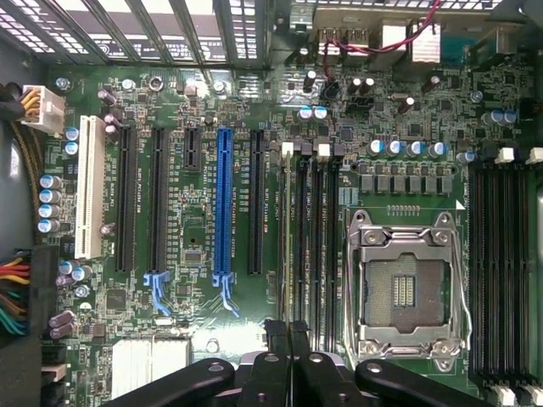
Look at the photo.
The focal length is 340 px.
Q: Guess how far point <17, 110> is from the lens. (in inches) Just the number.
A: 6.7
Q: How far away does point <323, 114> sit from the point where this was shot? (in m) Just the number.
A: 0.211
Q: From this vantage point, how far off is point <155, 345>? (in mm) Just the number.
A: 204
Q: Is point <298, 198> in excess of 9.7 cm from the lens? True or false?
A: True.
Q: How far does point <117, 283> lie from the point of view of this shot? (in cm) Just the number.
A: 21.1
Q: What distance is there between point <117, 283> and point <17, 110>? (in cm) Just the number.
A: 11.2
